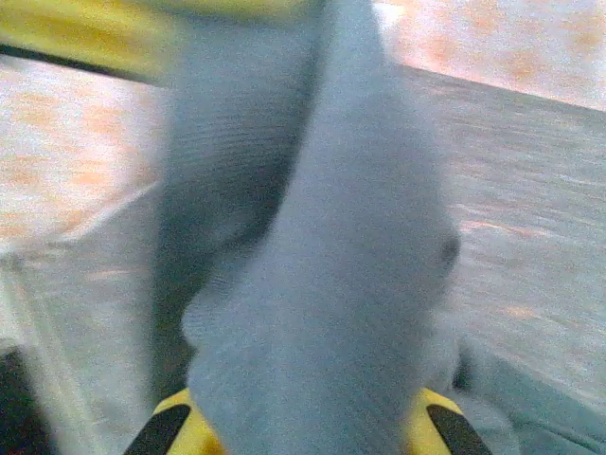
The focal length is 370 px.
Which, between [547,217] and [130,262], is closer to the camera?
[547,217]

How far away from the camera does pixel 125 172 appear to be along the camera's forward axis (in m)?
0.671

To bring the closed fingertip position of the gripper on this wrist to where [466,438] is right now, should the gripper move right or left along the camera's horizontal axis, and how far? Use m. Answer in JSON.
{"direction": "right", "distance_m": 0.024}

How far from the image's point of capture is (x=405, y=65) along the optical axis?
689mm

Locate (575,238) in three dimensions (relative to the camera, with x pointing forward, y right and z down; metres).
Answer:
(0.391, 0.286, 0.015)

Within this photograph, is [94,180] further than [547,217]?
Yes

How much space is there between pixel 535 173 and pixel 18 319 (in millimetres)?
696

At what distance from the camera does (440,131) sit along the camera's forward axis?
1.791 ft

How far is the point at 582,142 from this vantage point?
472 millimetres

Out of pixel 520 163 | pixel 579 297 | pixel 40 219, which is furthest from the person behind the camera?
pixel 40 219

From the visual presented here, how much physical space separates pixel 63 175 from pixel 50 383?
340 millimetres

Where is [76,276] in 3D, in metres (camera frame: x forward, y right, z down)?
(0.519, -0.326, 0.073)

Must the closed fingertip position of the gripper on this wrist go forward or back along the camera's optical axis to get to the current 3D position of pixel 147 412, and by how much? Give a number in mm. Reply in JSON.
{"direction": "forward", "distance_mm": 278}

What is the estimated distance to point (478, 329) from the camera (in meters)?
0.353

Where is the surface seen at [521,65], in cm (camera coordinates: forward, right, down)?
(55.1, 32.3, -23.8)

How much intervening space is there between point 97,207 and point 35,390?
34.4 centimetres

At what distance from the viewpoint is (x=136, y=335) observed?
434mm

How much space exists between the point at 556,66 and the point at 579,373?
0.422 meters

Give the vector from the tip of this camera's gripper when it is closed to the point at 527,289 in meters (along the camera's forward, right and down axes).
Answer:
(0.273, 0.220, 0.030)

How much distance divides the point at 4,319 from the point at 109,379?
0.704 feet

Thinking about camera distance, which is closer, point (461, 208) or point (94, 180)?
point (461, 208)

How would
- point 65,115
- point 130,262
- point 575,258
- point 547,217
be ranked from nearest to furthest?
point 575,258 → point 547,217 → point 130,262 → point 65,115

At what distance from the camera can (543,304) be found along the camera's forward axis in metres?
0.354

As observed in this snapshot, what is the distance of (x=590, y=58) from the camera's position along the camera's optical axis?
0.483 metres

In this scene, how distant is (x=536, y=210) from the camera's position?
423mm

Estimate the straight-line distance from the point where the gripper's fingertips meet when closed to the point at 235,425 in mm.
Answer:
36

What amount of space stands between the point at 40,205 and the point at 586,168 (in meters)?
0.793
